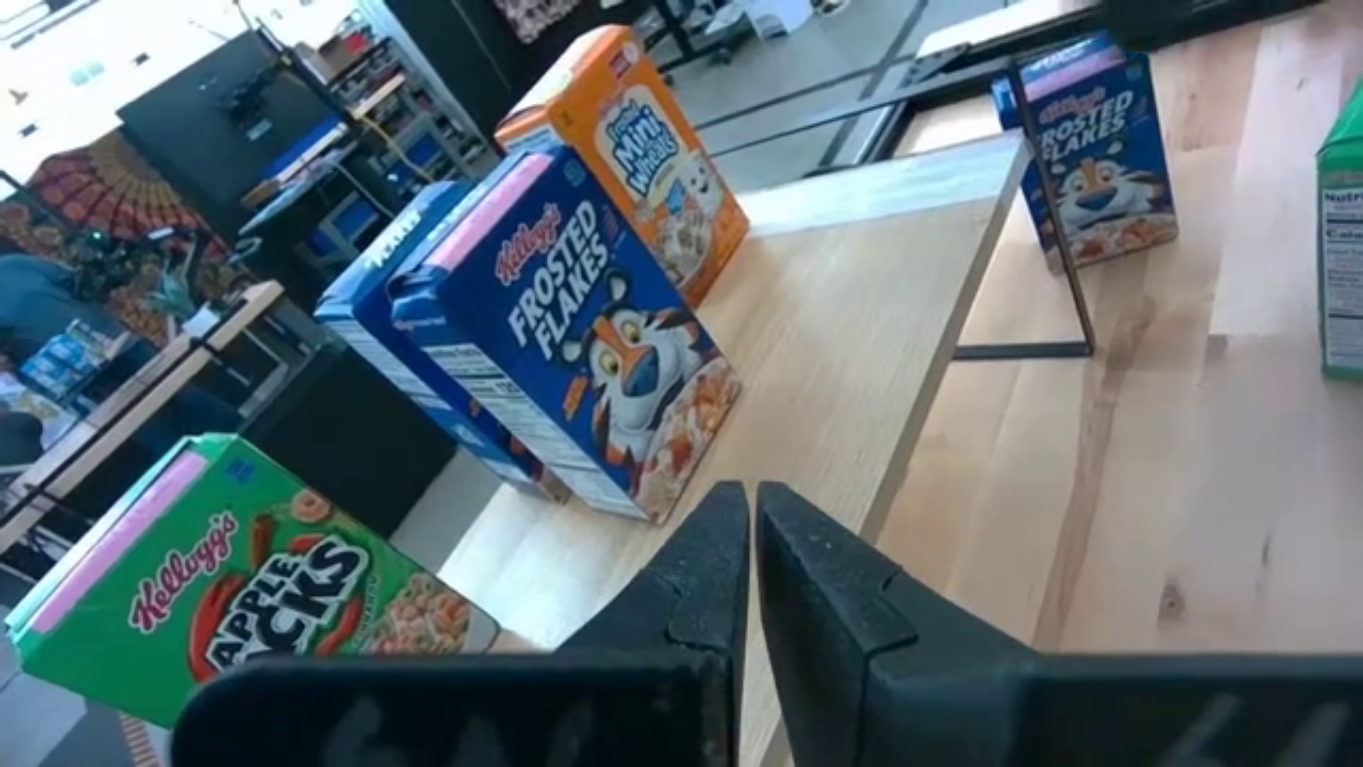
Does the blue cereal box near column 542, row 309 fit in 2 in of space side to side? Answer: no
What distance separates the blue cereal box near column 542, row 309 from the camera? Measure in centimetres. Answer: 21.7 cm
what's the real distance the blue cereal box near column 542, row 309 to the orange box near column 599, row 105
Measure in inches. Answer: 5.5 in
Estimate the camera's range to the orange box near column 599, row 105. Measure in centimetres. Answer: 31.0 cm
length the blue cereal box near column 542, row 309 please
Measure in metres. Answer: 0.125 m
